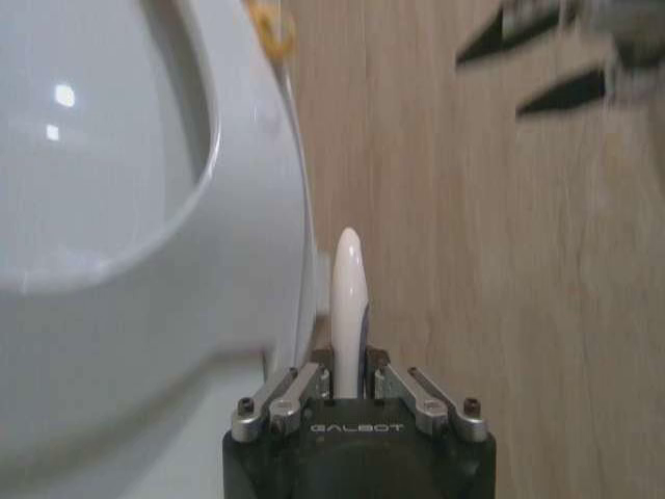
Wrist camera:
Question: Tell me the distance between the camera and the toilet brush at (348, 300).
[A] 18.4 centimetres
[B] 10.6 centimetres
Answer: [A] 18.4 centimetres

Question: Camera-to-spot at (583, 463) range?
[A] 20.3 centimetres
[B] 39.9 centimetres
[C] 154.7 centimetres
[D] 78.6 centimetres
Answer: [B] 39.9 centimetres

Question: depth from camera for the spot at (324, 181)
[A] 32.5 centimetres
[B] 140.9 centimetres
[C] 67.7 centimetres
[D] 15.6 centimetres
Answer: [C] 67.7 centimetres

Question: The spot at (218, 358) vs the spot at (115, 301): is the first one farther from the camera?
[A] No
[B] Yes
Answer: [B] Yes

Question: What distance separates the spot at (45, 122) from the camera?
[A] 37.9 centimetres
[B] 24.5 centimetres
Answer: [B] 24.5 centimetres

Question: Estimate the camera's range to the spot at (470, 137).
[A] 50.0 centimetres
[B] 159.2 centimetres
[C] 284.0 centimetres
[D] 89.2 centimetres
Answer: [A] 50.0 centimetres

